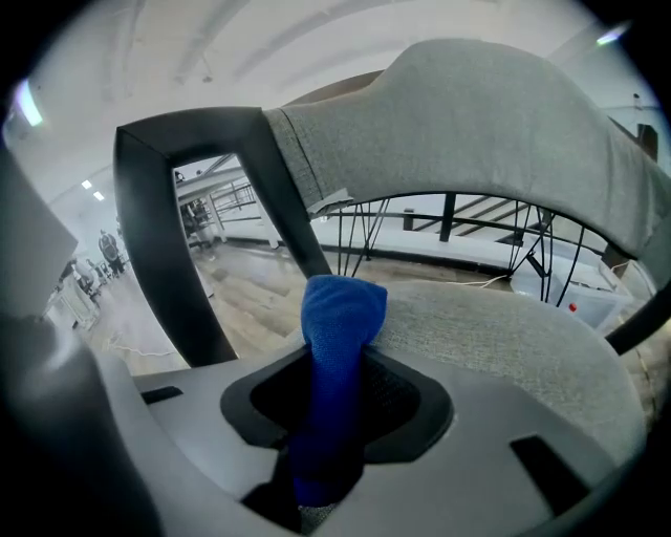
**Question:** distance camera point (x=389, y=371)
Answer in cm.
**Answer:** That's 6.5 centimetres.

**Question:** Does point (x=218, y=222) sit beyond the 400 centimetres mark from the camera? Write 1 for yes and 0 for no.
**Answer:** 0

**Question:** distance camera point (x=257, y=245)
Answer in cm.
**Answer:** The camera is 159.5 centimetres from point (x=257, y=245).

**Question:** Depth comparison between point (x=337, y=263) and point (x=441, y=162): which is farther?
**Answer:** It would be point (x=337, y=263).

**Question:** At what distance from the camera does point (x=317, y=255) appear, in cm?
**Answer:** Somewhere near 18.4 centimetres.

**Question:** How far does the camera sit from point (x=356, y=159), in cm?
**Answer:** Roughly 15.4 centimetres from the viewpoint.

